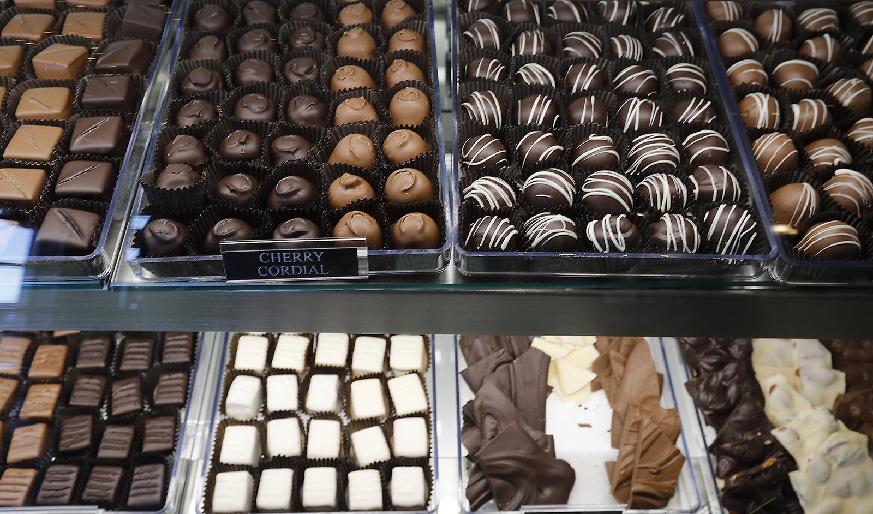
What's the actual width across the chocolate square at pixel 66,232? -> Probably around 3.1 centimeters.
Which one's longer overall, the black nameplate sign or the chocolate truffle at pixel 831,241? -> That would be the black nameplate sign.
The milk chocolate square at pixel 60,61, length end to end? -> Roughly 3.1 centimeters.
